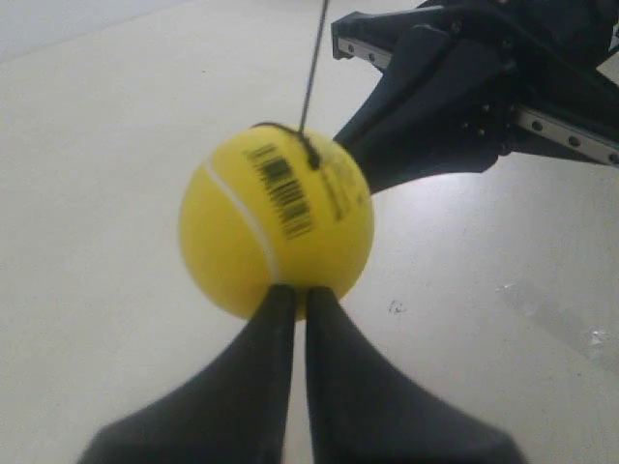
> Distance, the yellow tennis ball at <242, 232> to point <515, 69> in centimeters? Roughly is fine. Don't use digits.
Twelve centimetres.
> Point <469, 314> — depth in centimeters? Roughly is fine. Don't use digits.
Thirty centimetres.
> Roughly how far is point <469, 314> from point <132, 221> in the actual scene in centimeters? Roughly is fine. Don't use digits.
Twenty-four centimetres.
